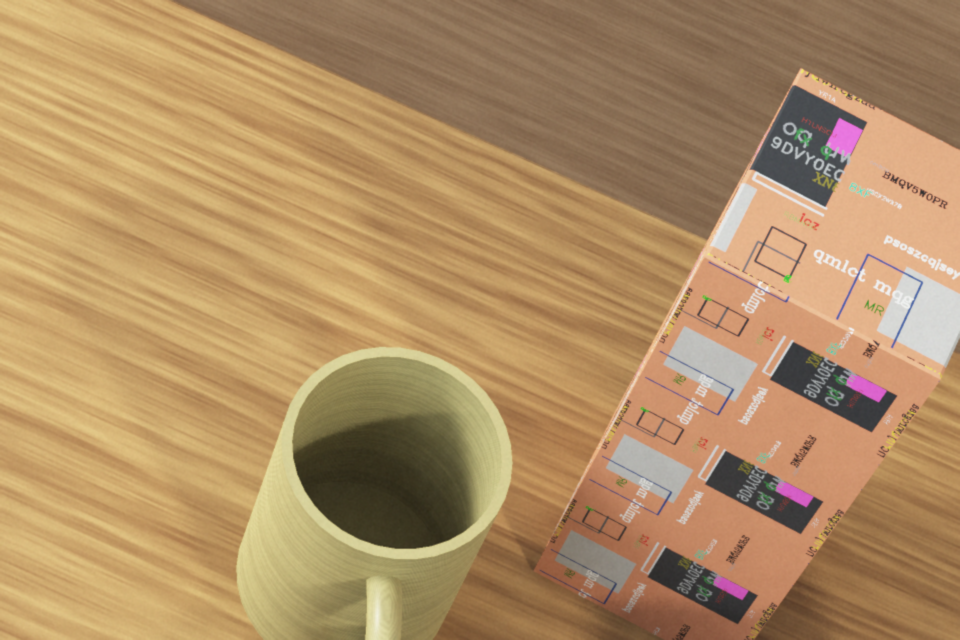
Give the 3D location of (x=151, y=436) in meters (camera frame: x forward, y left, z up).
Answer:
(1.030, 0.100, -0.035)

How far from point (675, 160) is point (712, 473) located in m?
1.032

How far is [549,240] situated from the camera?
109.2cm

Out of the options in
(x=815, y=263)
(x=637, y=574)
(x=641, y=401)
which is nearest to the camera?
(x=815, y=263)

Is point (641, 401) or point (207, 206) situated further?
point (207, 206)

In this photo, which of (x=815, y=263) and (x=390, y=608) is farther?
(x=390, y=608)

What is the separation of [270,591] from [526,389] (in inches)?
4.91

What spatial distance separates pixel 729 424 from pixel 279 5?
1.077m

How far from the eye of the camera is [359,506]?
1.029 m

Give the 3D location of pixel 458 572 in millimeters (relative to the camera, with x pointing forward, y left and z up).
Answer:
(961, 6, -71)

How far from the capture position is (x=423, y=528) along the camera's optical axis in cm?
103.0

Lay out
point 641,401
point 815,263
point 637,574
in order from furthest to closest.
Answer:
point 637,574
point 641,401
point 815,263

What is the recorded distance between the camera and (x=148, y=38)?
1.096 meters

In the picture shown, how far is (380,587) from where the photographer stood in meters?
0.938

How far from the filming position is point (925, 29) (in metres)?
2.047

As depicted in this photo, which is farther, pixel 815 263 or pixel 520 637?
pixel 520 637

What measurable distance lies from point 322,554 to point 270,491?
2.7 centimetres

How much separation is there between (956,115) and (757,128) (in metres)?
0.126

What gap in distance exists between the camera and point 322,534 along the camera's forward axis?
93.3cm

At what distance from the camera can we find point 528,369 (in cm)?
106.8

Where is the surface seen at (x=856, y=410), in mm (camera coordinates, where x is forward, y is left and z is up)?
(887, -98, -24)

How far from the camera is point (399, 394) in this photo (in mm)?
980

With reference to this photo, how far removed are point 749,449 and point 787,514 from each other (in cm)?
2.9
